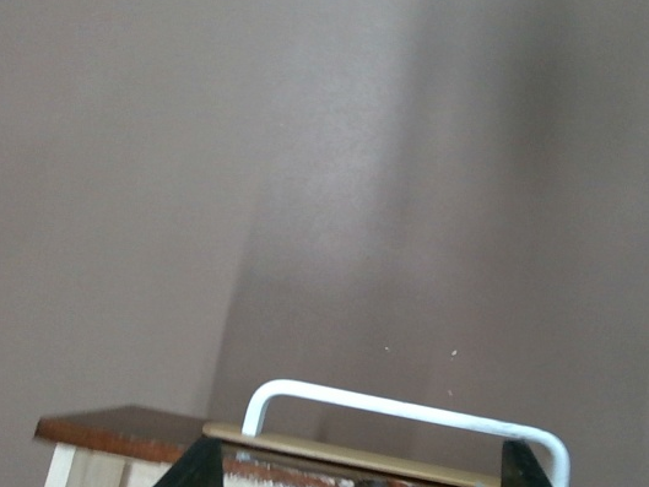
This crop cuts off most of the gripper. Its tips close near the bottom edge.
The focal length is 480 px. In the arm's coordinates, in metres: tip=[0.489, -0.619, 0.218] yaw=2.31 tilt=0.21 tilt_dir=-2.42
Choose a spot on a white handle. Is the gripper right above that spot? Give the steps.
White handle: pixel (561, 464)
Where the gripper would land: (379, 395)
Offset right in the picture ≈ 0.111 m
Offset up in the picture ≈ -0.031 m
Picture right, in the arm's axes = (cos(yaw), sin(yaw)) = (cos(2.31), sin(2.31)) = (-0.674, 0.739)
Picture up, in the arm's axes = (-sin(yaw), cos(yaw)) = (-0.739, -0.674)
Move = offset right × picture right + offset up × picture up = 0.111 × (-0.674, 0.739) + (-0.031) × (-0.739, -0.674) = (-0.052, 0.103) m
Goal = tip + move = (0.489, -0.619) + (-0.052, 0.103) = (0.437, -0.516) m
Distance to move = √((-0.052)² + 0.103²) = 0.115 m
Lined up (within 0.02 m)? 0.115 ≥ 0.02, so no
